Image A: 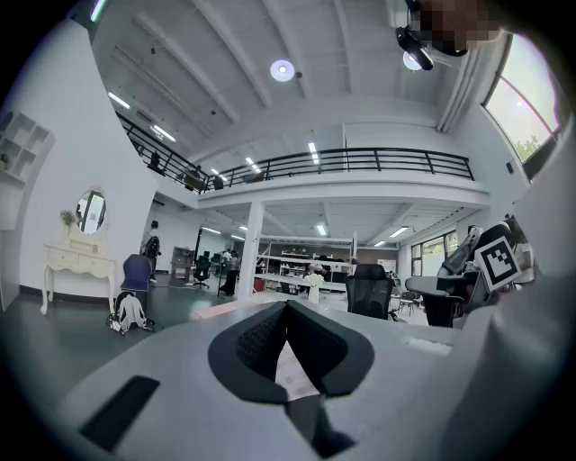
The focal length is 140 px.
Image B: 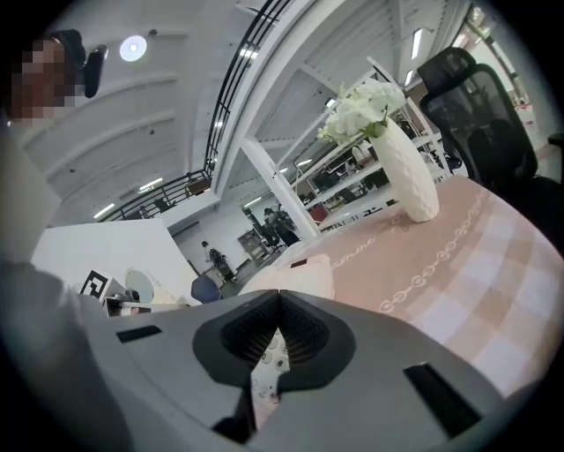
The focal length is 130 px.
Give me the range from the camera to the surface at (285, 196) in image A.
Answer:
Roughly 9.0 feet from the viewpoint.
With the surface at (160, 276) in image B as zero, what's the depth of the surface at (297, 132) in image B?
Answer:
6.0 feet more distance.
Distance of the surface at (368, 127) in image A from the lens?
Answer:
I'd estimate 9.4 feet.
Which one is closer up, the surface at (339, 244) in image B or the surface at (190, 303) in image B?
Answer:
Should be the surface at (339, 244) in image B.
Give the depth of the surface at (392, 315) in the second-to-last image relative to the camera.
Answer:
The surface at (392, 315) in the second-to-last image sits about 5.1 feet away.
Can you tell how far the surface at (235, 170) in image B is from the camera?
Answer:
It's roughly 9.9 feet from the lens.
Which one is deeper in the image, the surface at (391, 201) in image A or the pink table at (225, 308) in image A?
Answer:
The surface at (391, 201) in image A, it's more distant.
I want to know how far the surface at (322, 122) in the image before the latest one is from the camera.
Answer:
Depth: 10.7 feet.
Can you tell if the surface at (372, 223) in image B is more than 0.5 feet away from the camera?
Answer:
yes
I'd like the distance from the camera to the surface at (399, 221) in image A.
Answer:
Approximately 9.8 feet.
